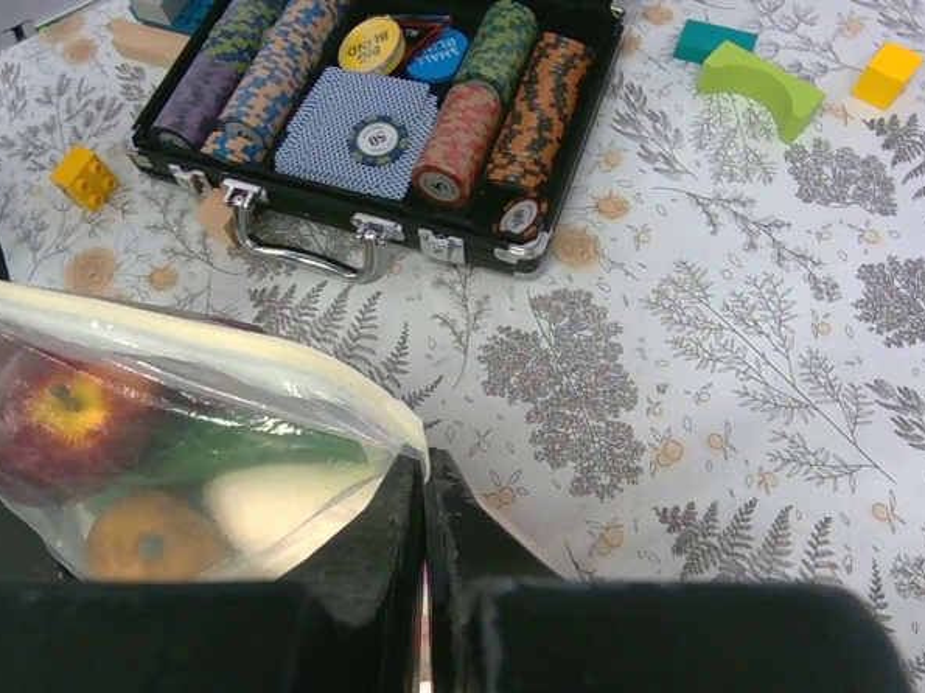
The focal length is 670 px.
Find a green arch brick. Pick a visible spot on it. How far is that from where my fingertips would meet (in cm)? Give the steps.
Where the fingertips would meet: pixel (427, 463), depth ≈ 14.9 cm
Green arch brick: pixel (733, 73), depth ≈ 44.1 cm
Forward = object depth − fingertip depth = 44.1 − 14.9 = 29.2 cm
Right of the fingertips ≈ 20.1 cm
Down from the fingertips ≈ -22.1 cm
Distance = √(forward² + right² + down²) = √(29.2² + 20.1² + (-22.1)²) = 41.8 cm
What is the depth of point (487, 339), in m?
0.413
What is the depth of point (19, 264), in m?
0.477
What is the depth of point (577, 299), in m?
0.415
